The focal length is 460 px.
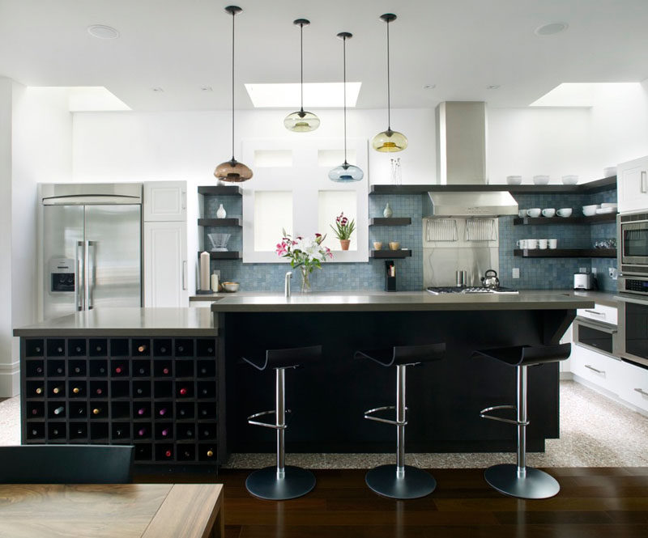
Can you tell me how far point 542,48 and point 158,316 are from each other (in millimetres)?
3681

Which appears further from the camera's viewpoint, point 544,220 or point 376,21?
point 544,220

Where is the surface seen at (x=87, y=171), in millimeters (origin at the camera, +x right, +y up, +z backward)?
(-2819, 1170, -5508)

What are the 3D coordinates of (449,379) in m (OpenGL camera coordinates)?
(0.85, -0.75, -3.13)

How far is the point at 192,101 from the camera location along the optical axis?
5.08 meters

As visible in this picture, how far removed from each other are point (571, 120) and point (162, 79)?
4618 mm

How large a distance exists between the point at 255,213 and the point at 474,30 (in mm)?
3039

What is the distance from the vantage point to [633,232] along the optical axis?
4145 millimetres

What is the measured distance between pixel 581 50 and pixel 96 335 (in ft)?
14.0

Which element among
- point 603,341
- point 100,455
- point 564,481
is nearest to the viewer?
point 100,455

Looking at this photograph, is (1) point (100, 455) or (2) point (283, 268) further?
(2) point (283, 268)

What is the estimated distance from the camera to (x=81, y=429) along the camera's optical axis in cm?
283

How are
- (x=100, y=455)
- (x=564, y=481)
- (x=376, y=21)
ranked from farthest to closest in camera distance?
1. (x=376, y=21)
2. (x=564, y=481)
3. (x=100, y=455)

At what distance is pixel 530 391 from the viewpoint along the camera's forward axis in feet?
10.3

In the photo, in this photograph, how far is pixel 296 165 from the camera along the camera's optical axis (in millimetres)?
5441

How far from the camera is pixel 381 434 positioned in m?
3.14

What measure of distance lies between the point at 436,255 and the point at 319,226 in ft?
4.64

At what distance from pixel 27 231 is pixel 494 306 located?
178 inches

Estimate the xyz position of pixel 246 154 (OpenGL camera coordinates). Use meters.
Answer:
(-0.92, 1.36, -5.47)

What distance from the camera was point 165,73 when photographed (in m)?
4.25

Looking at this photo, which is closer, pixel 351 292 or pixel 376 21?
pixel 376 21

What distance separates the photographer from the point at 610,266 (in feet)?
16.5

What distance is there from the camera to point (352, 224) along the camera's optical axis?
5.41 metres
